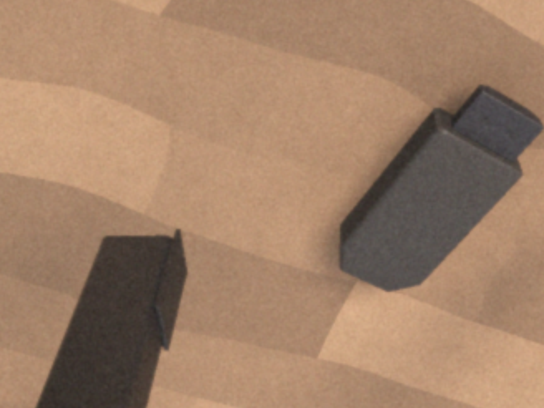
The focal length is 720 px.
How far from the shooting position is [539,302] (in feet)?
0.52

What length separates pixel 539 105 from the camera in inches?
5.04

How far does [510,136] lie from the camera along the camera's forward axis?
125 mm

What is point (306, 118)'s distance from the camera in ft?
0.44

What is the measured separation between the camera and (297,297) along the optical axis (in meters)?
0.16

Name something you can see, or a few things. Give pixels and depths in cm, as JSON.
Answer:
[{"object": "plug", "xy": [437, 189], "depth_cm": 13.1}]

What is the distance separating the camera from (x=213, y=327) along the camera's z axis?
0.17 meters
